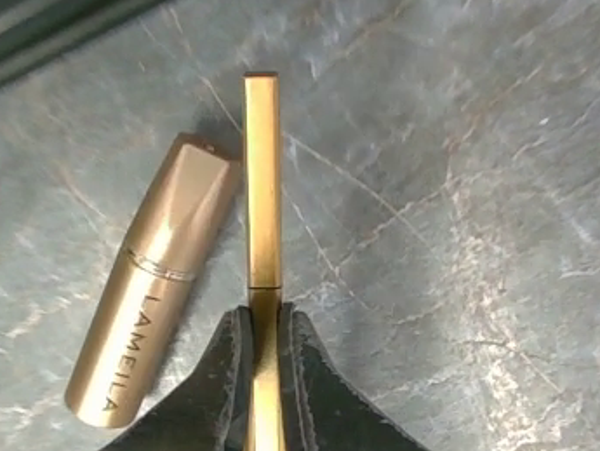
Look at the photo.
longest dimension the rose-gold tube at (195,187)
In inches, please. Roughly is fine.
roughly 3 in
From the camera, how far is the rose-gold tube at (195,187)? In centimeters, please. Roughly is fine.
roughly 19 cm
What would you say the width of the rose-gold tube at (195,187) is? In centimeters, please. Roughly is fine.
roughly 2 cm
